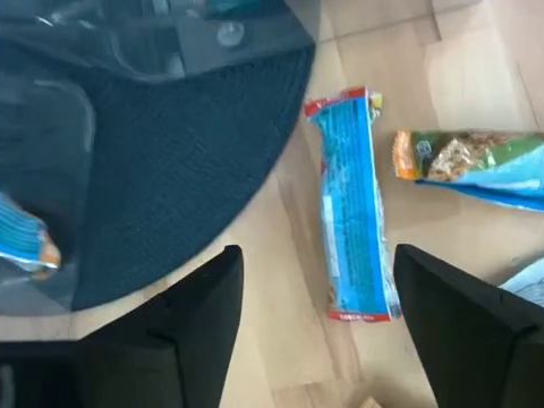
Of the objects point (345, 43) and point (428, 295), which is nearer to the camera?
point (428, 295)

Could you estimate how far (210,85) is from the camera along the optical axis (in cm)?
21.7

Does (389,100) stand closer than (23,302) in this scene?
Yes

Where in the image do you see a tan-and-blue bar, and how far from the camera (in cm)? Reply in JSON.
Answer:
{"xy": [521, 170], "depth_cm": 17.5}

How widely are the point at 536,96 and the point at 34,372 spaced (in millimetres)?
240

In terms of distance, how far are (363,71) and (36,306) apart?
246 millimetres

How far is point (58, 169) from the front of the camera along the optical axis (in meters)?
0.233

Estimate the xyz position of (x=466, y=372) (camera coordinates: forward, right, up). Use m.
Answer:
(0.071, 0.039, -0.034)

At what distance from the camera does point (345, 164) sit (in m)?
0.188

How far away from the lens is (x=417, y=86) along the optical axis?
0.662ft

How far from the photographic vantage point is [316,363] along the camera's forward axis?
0.214 meters

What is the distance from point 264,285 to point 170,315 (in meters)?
0.156

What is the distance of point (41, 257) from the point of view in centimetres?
22.2

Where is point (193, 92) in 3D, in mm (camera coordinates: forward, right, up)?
(219, -46, 65)

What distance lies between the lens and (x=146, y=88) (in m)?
0.223

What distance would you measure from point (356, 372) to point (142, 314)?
0.179 m

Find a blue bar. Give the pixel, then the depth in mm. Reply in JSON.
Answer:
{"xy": [354, 221], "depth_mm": 191}

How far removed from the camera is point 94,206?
0.230 meters

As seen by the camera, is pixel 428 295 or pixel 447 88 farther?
pixel 447 88
